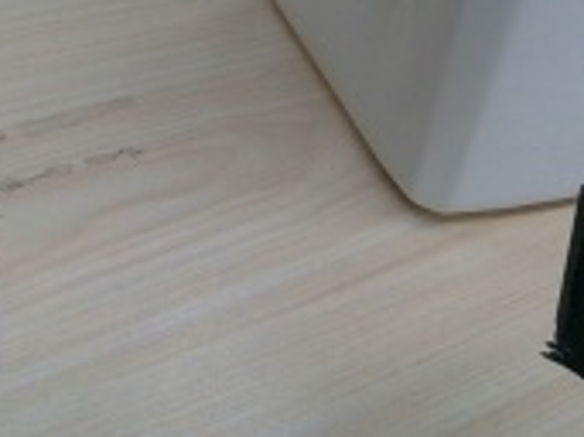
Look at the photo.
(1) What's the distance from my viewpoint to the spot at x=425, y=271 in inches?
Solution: That's 8.6 inches.
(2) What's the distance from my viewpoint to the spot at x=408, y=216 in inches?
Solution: That's 9.1 inches.
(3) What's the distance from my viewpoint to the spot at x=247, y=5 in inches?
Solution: That's 12.2 inches.
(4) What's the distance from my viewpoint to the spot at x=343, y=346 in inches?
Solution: That's 7.7 inches.
